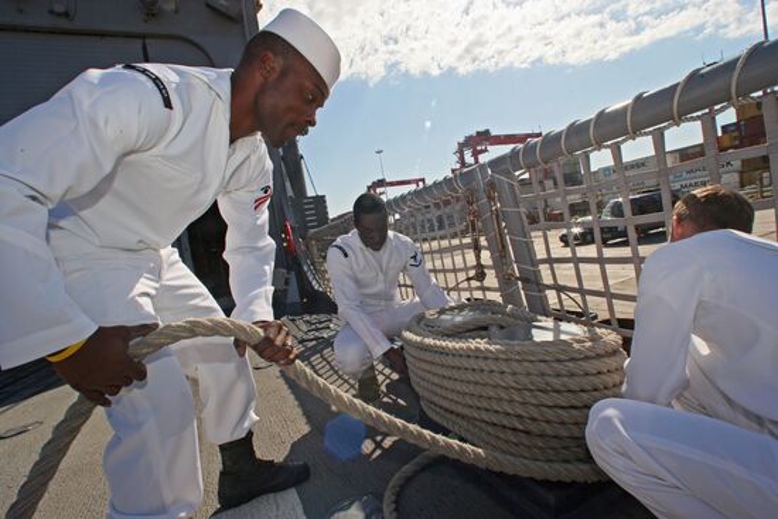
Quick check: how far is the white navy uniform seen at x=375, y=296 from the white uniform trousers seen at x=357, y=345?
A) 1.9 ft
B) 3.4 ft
A
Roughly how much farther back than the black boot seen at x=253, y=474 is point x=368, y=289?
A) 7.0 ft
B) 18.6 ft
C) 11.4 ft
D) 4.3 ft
D
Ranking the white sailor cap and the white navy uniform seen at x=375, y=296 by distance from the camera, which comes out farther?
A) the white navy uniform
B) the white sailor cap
A
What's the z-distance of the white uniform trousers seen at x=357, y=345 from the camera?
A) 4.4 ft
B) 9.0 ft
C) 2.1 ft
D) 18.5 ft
B
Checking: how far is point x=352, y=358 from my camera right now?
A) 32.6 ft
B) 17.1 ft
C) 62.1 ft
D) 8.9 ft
D
